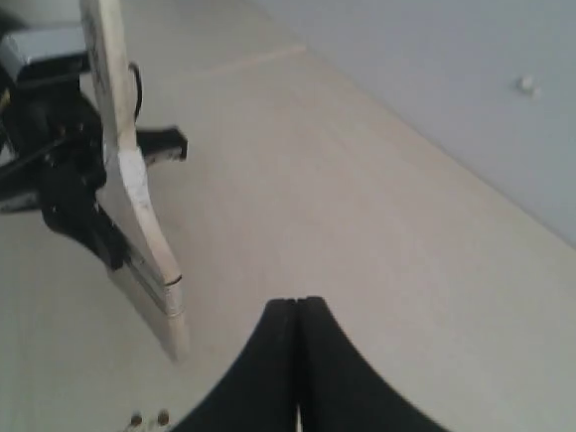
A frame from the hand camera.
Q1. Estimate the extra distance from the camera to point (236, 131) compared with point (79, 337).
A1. Taking point (79, 337) as the reference, point (236, 131) is farther away by 0.260 metres.

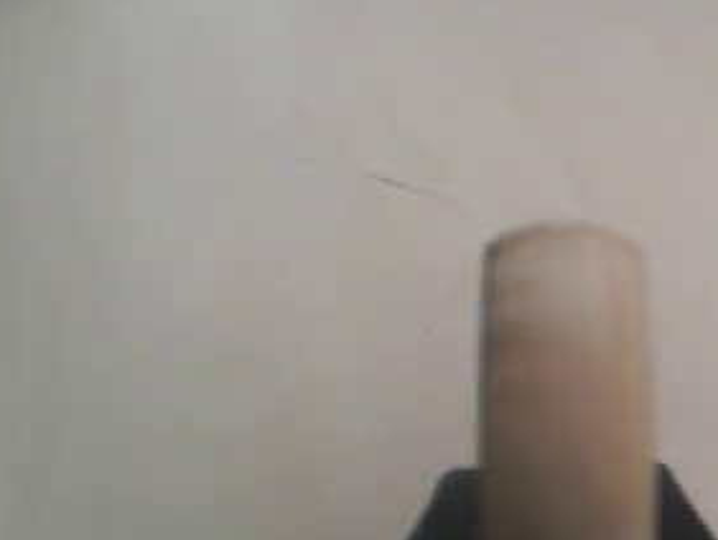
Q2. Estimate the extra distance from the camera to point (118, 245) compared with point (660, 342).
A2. Taking point (660, 342) as the reference, point (118, 245) is farther away by 0.143 metres.

